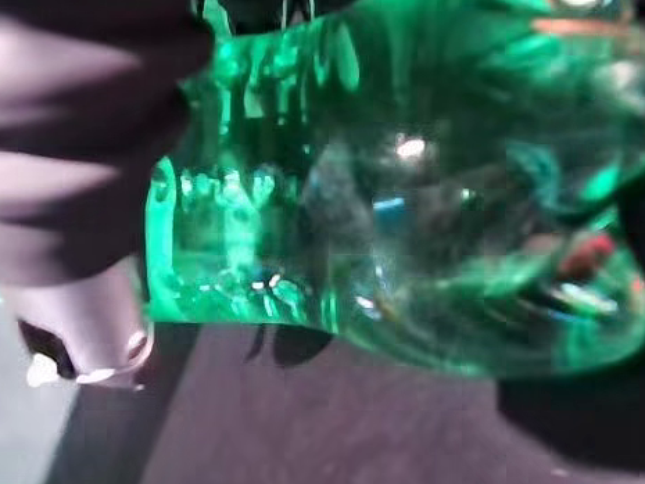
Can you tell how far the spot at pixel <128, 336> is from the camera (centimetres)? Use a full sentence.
The distance between the lens and the spot at pixel <128, 336> is 9.8 cm.
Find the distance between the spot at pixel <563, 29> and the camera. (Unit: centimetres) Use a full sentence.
The z-distance from the camera to the spot at pixel <563, 29> is 8.3 cm.
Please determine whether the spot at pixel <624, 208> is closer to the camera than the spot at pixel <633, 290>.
no
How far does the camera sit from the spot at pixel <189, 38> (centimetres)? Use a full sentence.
The spot at pixel <189, 38> appears at a camera distance of 5.8 cm.
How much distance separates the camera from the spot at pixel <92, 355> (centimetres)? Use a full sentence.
From where the picture was taken, the spot at pixel <92, 355> is about 9.6 cm away.
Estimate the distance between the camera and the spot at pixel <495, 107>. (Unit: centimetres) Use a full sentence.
The spot at pixel <495, 107> appears at a camera distance of 8.5 cm.
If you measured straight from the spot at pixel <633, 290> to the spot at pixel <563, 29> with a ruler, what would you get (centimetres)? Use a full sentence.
From the spot at pixel <633, 290> to the spot at pixel <563, 29> it is 4.8 cm.
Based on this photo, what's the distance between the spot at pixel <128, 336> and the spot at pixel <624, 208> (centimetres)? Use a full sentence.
The spot at pixel <624, 208> lies at a distance from the spot at pixel <128, 336> of about 12.5 cm.
